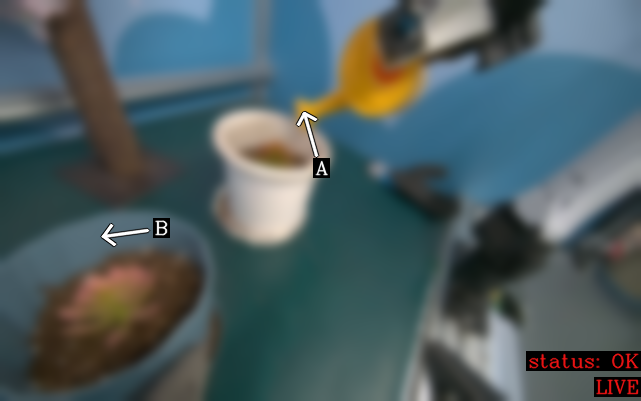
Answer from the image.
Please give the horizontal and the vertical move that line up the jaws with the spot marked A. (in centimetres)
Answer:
1.6 cm left, 6.8 cm up
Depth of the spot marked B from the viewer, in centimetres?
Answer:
20.1 cm
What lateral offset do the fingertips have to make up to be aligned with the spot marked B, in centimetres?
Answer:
19.0 cm left
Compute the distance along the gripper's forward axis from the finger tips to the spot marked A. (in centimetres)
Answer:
28.8 cm
